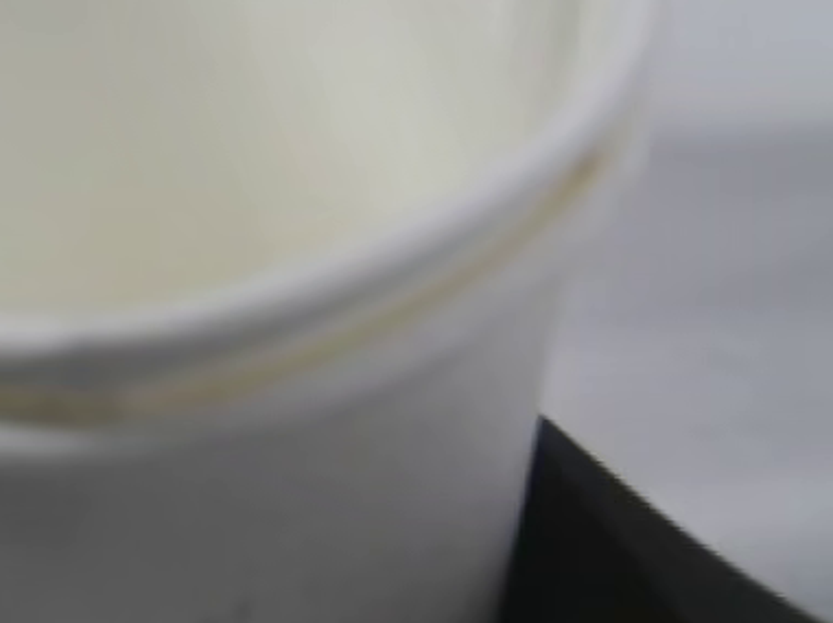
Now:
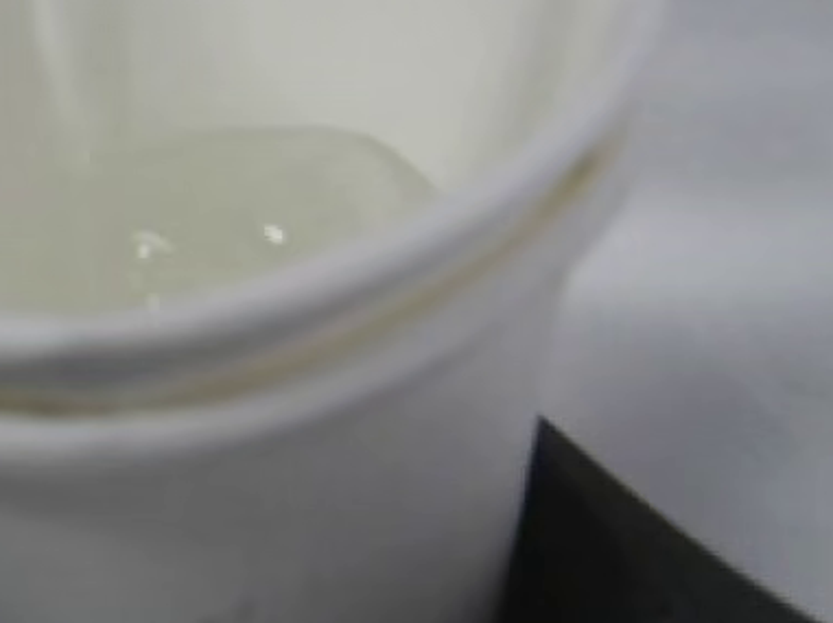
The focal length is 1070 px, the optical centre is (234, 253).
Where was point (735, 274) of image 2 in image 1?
hidden
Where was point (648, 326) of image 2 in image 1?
out of view
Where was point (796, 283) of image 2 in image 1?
[794, 575]
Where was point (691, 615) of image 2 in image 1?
on the gripper
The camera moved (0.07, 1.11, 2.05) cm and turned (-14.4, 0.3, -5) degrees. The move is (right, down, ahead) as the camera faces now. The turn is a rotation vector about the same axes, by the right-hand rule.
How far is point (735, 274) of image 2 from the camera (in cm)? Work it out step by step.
In image 1: hidden, so can't triangulate
Depth by eye ≈ 18.8 cm
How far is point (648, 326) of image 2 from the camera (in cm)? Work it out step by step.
In image 1: out of view, so can't triangulate
Depth by eye ≈ 18.4 cm
